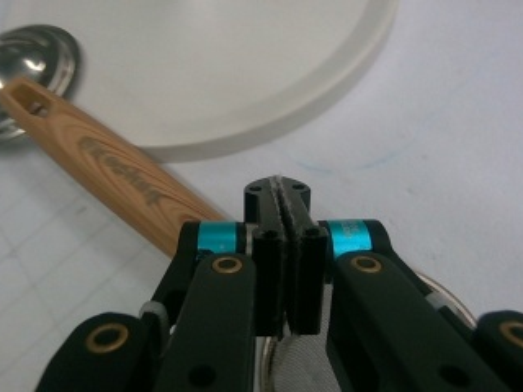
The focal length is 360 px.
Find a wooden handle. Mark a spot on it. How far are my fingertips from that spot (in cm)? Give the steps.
Where the fingertips would meet: at (265, 216), depth ≈ 11.2 cm
Wooden handle: at (108, 165), depth ≈ 12.1 cm
Forward = object depth − fingertip depth = 12.1 − 11.2 = 0.9 cm
Right of the fingertips ≈ -5.3 cm
Down from the fingertips ≈ -1.7 cm
Total distance = √(forward² + right² + down²) = √(0.9² + (-5.3)² + (-1.7)²) = 5.6 cm
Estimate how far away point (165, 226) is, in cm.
11.4
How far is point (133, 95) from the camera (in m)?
0.155
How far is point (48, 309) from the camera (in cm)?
13.3
